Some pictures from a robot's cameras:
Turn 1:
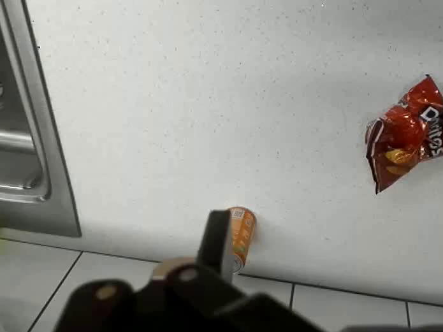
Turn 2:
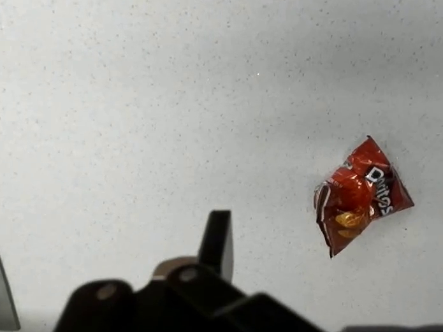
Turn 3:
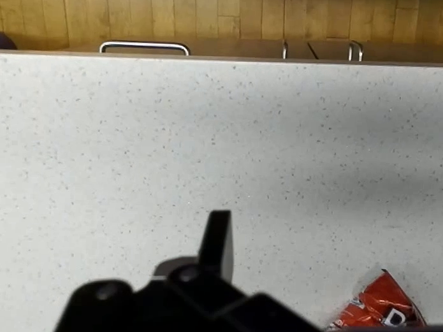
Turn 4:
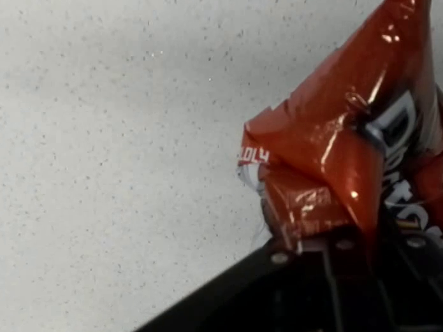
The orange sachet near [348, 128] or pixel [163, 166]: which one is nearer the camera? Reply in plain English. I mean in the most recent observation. The closer one is the orange sachet near [348, 128].
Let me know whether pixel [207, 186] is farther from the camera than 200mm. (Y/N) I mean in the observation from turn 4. Y
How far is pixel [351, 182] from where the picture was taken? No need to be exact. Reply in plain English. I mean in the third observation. It's roughly 443mm from the lens.
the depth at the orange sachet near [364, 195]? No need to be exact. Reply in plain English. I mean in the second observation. Roughly 566mm.
